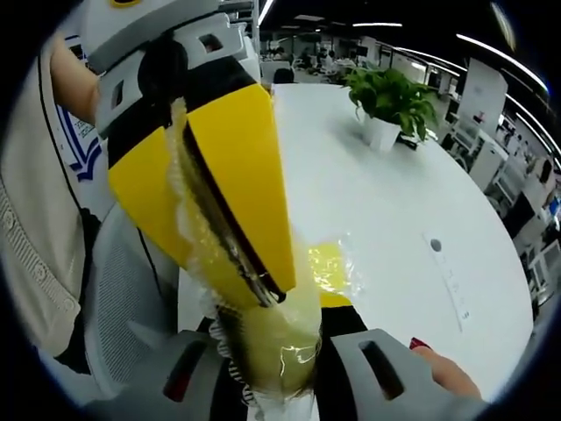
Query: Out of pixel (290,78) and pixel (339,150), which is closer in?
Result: Pixel (339,150)
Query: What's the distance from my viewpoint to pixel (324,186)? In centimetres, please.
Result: Roughly 48.0 cm
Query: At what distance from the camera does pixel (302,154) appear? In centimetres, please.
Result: Roughly 58.2 cm
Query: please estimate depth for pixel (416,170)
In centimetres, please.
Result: Roughly 54.3 cm
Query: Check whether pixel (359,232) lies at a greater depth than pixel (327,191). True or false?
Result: False
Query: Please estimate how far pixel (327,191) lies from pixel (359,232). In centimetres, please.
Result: Roughly 14.1 cm
